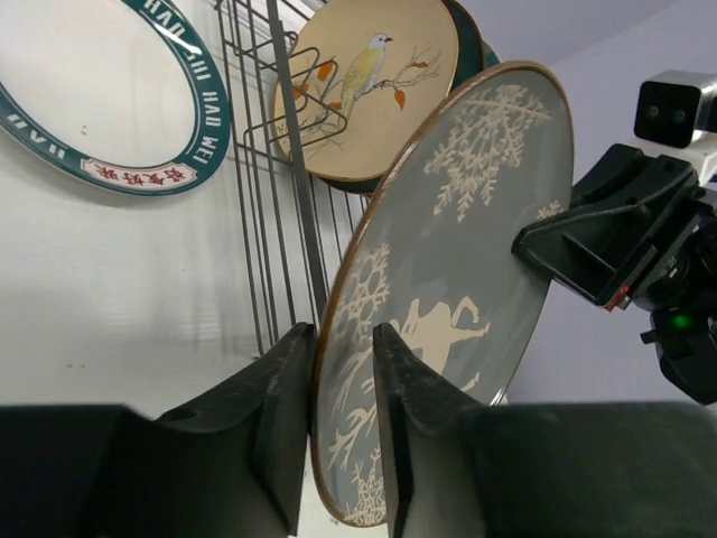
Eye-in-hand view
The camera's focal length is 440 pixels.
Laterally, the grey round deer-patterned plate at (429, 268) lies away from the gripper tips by 3 centimetres to the right.
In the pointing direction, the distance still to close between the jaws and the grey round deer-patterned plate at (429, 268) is 4 centimetres.
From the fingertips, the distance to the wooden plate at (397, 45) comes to 35 centimetres.
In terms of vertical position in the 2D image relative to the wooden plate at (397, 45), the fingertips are further down.
